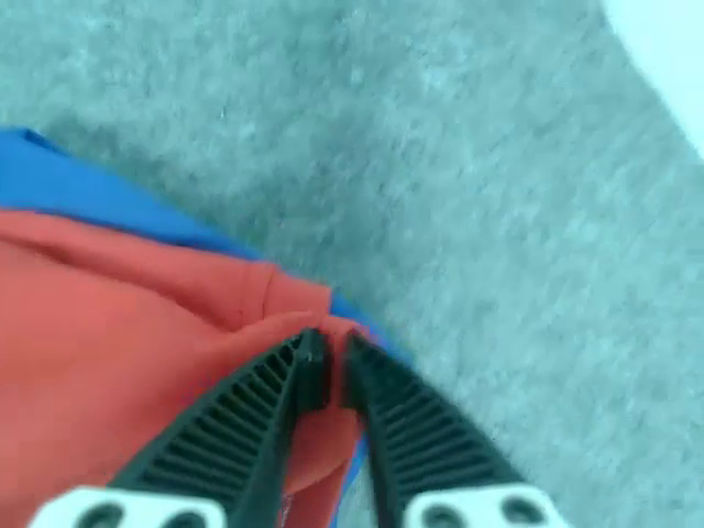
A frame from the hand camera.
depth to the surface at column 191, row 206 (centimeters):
20.2
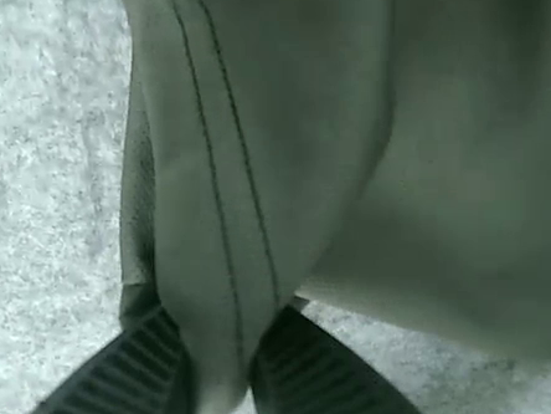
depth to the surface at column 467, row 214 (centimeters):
16.6
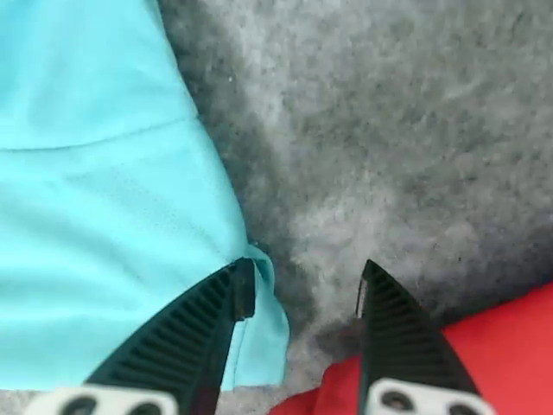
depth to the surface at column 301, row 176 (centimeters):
13.3
